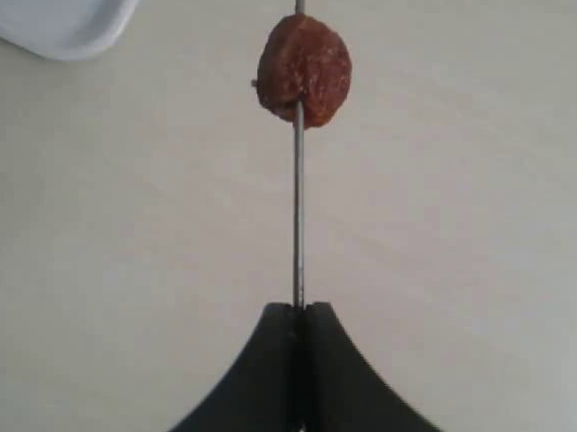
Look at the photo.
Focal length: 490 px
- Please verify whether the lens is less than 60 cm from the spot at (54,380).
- Yes.
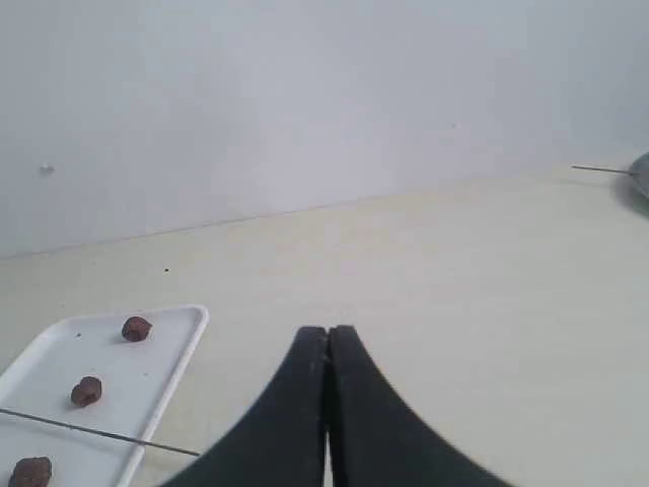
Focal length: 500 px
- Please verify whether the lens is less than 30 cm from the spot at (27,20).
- No.
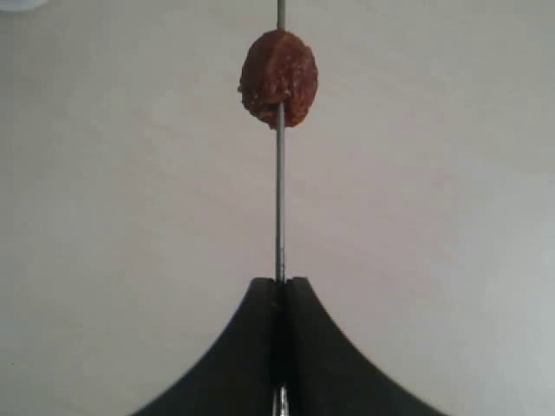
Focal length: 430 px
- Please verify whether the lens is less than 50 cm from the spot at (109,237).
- Yes.
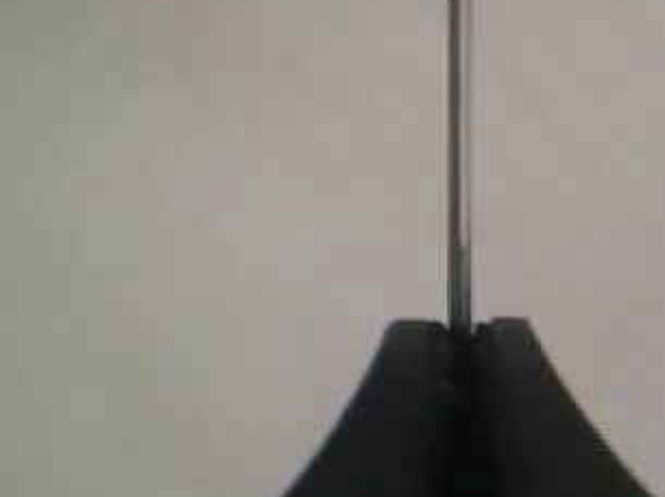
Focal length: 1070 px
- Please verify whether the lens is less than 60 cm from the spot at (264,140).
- Yes.
